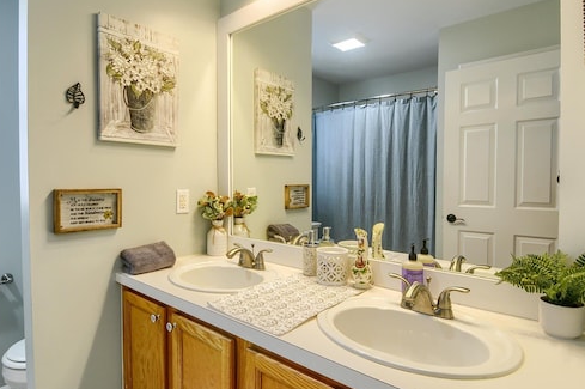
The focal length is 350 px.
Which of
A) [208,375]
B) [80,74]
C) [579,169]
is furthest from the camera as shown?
[80,74]

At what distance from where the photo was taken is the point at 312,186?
1.68 m

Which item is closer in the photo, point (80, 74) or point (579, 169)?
point (579, 169)

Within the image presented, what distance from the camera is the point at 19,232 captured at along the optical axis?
207cm

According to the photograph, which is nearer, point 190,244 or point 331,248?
point 331,248

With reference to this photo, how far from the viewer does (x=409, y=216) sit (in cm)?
134

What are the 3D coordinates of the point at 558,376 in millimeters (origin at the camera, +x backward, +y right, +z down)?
(-759, 575, 393)

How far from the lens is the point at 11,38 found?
199cm

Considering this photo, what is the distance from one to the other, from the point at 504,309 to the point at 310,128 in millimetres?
1066

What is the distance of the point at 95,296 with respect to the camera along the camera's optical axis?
1.53 meters

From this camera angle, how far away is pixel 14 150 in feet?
6.70

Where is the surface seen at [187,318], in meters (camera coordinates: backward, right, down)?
(-1.28, -0.39, 0.46)

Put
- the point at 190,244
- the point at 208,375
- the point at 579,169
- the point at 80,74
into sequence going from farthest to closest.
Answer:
the point at 190,244, the point at 80,74, the point at 208,375, the point at 579,169

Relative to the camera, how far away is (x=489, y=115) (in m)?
1.15

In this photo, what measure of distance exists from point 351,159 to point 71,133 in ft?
3.88

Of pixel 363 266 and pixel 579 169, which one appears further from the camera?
pixel 363 266

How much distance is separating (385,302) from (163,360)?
3.02 ft

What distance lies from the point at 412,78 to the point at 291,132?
0.66 metres

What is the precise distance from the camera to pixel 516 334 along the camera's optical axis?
956 millimetres

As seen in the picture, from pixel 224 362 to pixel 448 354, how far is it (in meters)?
0.68

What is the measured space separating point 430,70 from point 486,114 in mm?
266

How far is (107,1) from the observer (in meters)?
1.50

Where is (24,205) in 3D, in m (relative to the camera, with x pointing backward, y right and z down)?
(-1.35, -1.05, 0.04)
